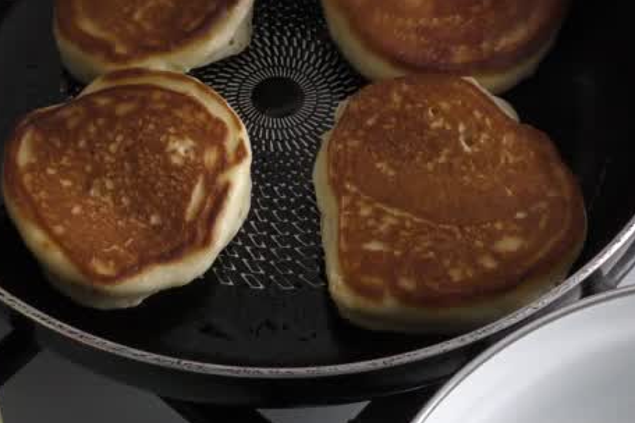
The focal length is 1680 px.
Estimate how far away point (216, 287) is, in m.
0.535
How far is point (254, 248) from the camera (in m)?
0.545
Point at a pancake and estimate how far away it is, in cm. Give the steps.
Pixel: (442, 206)
Opposite edges: (320, 149), (571, 267)
Size in pixels = √((571 - 320)² + (267 - 149)²) = 277 px
Actual size ≈ 8.7 cm
Distance = focal length × actual size / size in pixels = 1680 × 8.7 / 277 = 52.8 cm
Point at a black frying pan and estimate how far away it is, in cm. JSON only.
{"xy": [283, 82], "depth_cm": 58.3}
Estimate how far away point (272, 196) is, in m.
0.557
